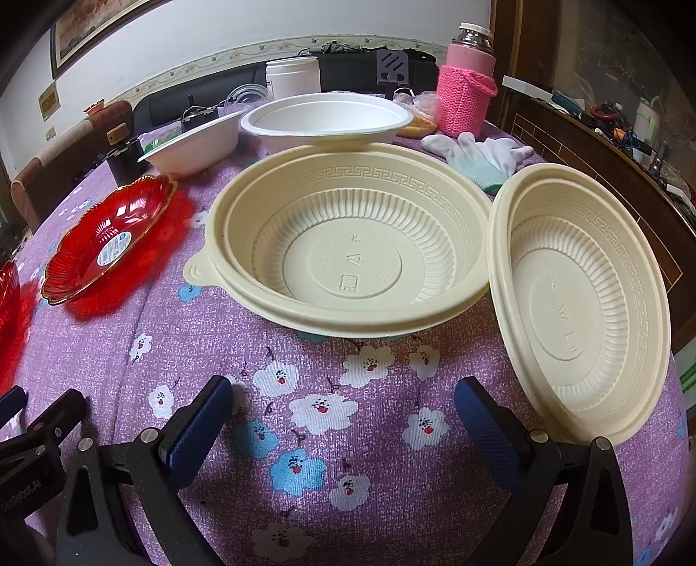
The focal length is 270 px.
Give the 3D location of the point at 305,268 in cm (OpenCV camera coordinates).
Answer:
(-2.2, -1.8, 14.7)

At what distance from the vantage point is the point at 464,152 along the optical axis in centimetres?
22.6

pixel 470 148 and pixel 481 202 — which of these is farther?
pixel 470 148

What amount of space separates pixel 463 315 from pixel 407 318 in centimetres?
6.8

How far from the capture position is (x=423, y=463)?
9.0cm

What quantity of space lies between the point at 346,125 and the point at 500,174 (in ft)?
0.523

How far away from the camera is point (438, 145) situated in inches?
9.26

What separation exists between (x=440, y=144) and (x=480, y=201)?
0.542ft

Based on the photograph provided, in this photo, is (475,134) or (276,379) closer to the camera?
(276,379)

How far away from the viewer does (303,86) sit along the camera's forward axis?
29.3 cm

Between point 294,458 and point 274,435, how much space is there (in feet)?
0.041

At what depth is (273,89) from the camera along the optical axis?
29.3 centimetres

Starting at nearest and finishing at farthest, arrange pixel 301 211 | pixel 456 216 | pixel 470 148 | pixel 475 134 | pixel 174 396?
pixel 174 396
pixel 456 216
pixel 301 211
pixel 470 148
pixel 475 134

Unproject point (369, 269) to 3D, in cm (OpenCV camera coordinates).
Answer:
(1.4, -1.7, 14.6)

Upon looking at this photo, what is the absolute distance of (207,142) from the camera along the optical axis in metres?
0.192

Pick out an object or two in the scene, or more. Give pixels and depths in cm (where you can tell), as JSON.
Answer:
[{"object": "cream bowl", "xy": [352, 235], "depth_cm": 16.0}, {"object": "wooden cabinet", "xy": [606, 147]}, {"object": "pink knit-covered flask", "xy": [467, 87], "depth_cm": 23.2}]

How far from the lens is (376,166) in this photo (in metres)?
0.155

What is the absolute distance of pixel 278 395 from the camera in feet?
0.354
